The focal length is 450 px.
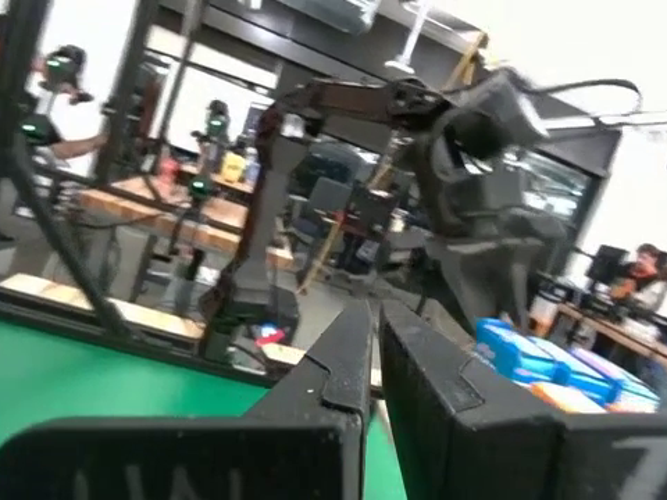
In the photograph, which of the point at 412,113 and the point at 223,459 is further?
the point at 412,113

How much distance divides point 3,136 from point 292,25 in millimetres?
4274

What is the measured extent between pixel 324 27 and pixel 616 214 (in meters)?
3.697

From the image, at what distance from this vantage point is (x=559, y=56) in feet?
12.605

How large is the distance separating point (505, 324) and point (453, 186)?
0.440ft

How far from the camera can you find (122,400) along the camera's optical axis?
0.558 metres

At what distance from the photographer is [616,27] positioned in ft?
10.584

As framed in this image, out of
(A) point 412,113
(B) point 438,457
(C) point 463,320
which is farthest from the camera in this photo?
(A) point 412,113

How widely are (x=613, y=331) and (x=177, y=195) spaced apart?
3103 millimetres

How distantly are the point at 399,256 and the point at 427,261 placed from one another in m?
0.026

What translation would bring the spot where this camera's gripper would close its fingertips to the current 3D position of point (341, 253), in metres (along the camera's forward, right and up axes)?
(4.694, 0.072, -0.017)

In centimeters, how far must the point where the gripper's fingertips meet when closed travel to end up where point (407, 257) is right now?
28.8

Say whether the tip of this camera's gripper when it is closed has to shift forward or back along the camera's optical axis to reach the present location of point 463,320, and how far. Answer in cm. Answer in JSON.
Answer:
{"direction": "forward", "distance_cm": 28.4}

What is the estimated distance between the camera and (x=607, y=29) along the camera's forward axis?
327.7cm

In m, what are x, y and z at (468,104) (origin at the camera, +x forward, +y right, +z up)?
(0.419, 0.127, 0.136)

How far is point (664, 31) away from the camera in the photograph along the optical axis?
9.957ft

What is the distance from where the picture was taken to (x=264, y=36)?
4.323m

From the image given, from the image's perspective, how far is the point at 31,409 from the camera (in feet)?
1.606

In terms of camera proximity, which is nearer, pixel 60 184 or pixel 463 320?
pixel 463 320

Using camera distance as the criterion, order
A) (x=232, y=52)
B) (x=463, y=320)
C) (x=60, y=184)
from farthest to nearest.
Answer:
1. (x=232, y=52)
2. (x=60, y=184)
3. (x=463, y=320)

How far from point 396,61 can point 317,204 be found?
1652mm

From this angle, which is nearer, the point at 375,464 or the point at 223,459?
the point at 223,459

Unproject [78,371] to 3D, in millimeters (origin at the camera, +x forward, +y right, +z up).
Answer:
(583, -327, -156)

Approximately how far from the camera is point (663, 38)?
308.6 cm

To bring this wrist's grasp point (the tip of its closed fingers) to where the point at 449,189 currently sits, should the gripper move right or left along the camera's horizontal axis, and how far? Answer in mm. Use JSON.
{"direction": "right", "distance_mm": 96}

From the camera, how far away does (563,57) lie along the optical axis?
3832 mm

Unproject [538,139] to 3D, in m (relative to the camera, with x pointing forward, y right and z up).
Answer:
(0.400, 0.184, 0.099)
